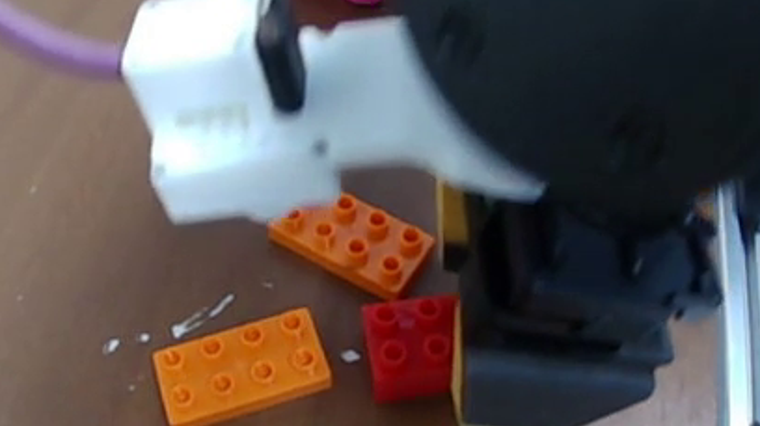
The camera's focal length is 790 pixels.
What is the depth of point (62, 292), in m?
0.30
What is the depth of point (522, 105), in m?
0.10
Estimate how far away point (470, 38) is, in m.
0.10
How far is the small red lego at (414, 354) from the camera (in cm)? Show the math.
Actual span ≈ 3.8 cm
Opposite edges: (408, 299), (420, 397)
Span in the image = √((420 - 408)² + (397 - 299)²) = 99 px
Depth = focal length · actual span / span in the image = 790 · 3.8 / 99 = 30.3 cm
